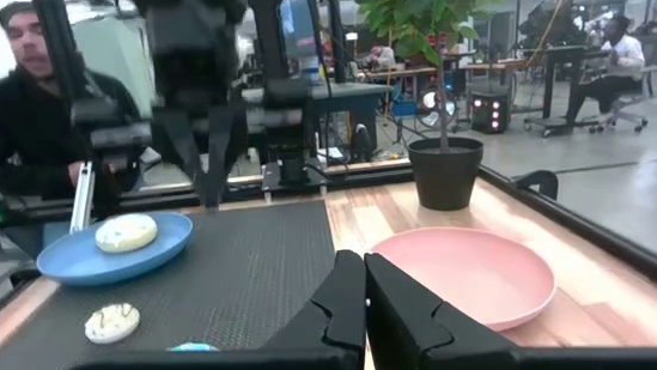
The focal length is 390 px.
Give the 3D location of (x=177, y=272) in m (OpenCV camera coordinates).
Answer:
(-0.198, 0.114, 0.501)

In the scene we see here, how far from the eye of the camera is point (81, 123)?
306 millimetres

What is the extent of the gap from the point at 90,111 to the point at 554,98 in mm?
4328

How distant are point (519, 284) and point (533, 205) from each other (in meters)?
0.245

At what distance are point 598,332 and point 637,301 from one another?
0.072m

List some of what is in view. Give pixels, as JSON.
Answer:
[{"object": "person", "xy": [38, 90]}]

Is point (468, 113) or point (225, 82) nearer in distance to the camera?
point (225, 82)

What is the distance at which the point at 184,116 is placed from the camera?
294 millimetres

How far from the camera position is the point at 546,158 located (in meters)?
3.262

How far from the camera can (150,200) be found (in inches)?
29.23

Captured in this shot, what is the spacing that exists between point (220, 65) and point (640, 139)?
434.2 cm

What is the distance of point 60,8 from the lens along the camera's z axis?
2.009 ft

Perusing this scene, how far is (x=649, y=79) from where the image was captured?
11.829 ft

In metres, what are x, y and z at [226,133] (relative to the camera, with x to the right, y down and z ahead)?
(-0.078, -0.039, 0.299)

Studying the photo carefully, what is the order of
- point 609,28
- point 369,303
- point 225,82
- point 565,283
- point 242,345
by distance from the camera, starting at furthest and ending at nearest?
point 609,28 > point 565,283 > point 242,345 > point 225,82 > point 369,303

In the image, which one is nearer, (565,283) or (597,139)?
(565,283)

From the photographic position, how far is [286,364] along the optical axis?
0.113ft

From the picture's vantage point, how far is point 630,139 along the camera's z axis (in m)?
3.551
